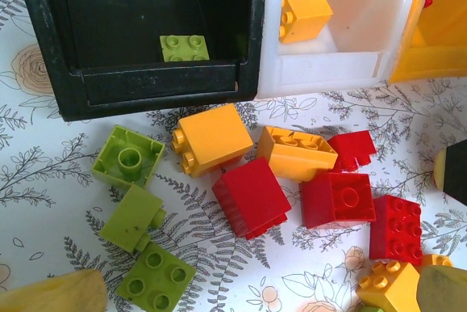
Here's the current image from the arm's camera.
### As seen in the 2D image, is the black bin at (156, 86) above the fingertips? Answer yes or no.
Yes.

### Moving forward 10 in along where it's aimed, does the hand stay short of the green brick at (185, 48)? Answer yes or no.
No.

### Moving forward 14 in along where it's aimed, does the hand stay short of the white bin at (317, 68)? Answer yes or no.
No.

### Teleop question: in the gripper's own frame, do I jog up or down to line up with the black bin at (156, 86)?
Up.

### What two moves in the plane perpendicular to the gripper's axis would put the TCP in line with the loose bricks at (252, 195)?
Left by 0.004 m / down by 0.027 m.

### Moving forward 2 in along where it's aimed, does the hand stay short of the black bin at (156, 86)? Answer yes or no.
Yes.

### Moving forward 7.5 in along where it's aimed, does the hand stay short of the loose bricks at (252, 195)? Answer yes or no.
No.

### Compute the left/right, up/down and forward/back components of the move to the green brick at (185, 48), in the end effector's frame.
Left by 0.052 m / up by 0.051 m / forward by 0.166 m.

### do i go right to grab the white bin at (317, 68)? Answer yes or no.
Yes.

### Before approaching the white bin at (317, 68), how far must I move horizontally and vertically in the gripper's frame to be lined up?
Right by 0.043 m / up by 0.037 m.

